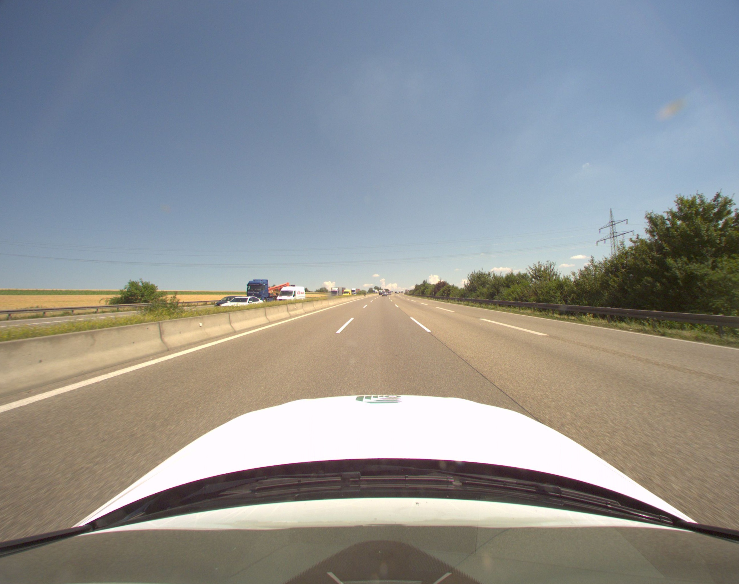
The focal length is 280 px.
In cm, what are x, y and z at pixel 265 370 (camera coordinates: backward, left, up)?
(-552, 219, -158)

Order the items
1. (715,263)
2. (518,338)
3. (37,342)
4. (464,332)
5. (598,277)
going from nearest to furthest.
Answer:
(37,342) → (518,338) → (464,332) → (715,263) → (598,277)

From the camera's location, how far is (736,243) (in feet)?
42.0

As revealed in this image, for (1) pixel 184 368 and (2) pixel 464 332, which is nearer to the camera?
(1) pixel 184 368

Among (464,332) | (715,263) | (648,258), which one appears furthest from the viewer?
(648,258)

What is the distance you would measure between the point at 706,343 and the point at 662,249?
8591 millimetres

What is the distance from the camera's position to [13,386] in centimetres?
435

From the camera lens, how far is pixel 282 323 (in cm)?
1446

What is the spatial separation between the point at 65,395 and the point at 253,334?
6.22m

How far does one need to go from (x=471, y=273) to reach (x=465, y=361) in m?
41.4

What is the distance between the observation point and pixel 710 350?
22.8ft

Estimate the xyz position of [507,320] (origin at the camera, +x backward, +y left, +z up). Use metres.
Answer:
(-14.97, -7.18, -1.58)

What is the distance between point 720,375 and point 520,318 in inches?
418

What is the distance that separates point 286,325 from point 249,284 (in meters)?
33.5

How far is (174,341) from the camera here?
7908 millimetres

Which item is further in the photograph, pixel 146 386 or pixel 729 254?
pixel 729 254

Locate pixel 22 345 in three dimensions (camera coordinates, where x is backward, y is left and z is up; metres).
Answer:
(-4.60, 5.86, -0.90)

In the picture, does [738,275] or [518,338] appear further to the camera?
[738,275]

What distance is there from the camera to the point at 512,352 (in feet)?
23.0

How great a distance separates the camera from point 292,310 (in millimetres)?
18972

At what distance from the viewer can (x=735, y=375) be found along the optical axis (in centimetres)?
495

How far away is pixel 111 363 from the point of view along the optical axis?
234 inches

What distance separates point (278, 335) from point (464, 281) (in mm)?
39610
